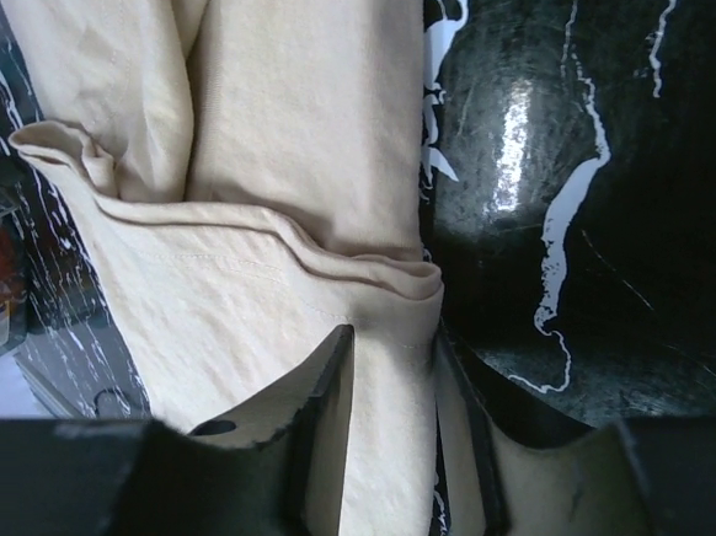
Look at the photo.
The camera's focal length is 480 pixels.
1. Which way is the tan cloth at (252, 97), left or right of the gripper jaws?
left
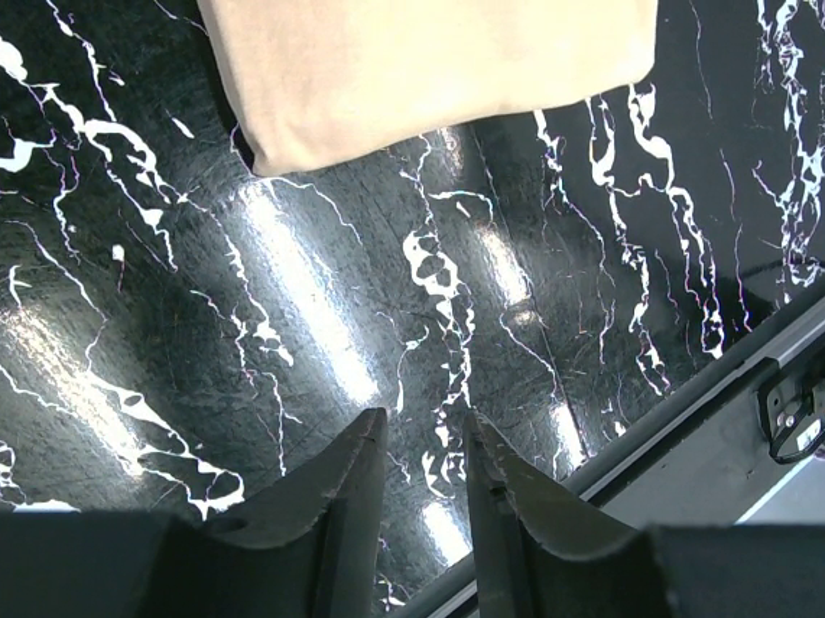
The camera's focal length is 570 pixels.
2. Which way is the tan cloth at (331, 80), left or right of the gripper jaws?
left
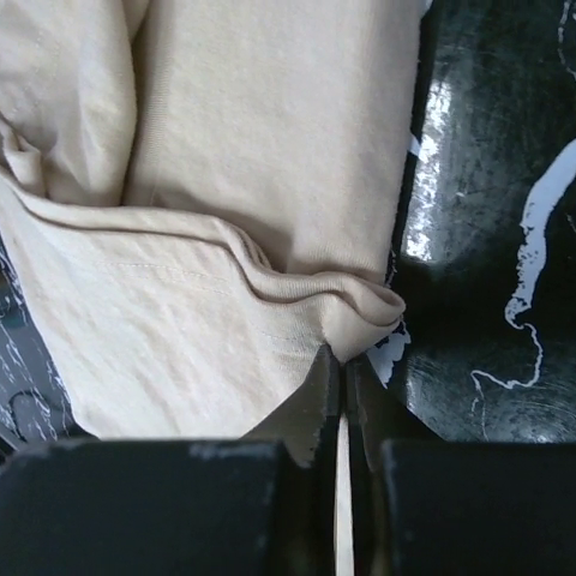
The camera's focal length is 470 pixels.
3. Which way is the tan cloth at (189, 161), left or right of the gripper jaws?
left
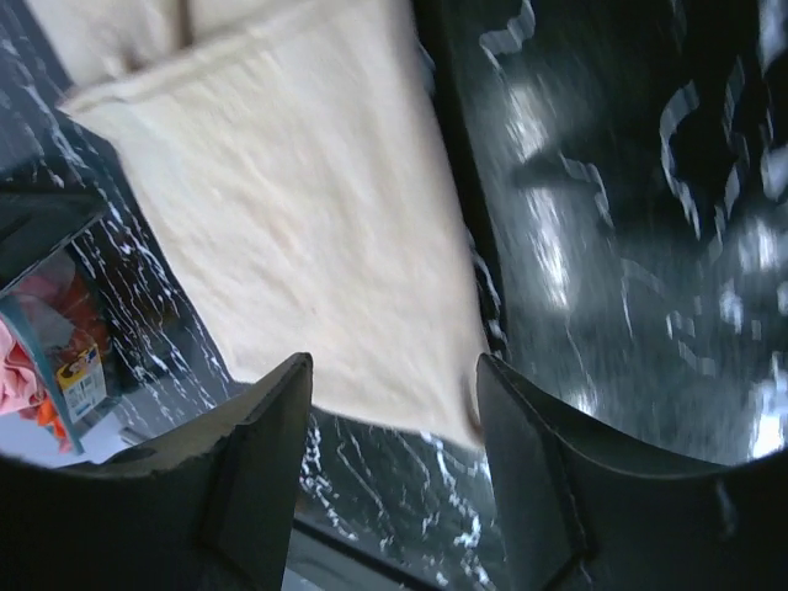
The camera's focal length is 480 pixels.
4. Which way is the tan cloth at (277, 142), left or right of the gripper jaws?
left
